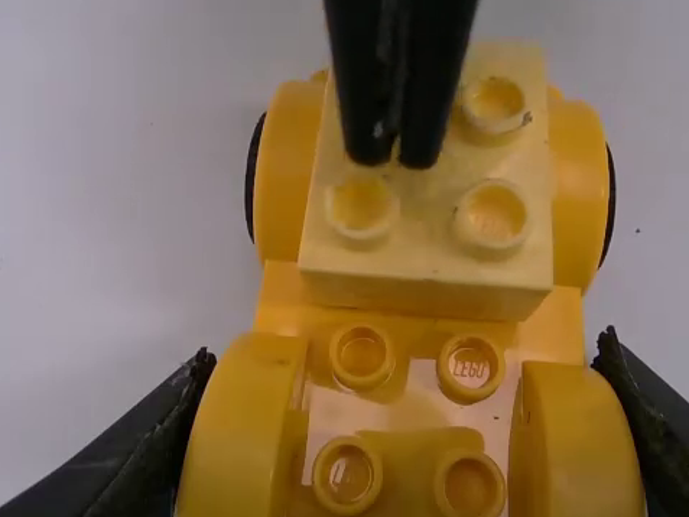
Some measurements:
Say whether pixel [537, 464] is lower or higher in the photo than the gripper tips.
lower

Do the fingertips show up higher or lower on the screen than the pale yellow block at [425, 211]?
lower

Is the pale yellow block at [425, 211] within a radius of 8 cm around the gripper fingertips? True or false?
true

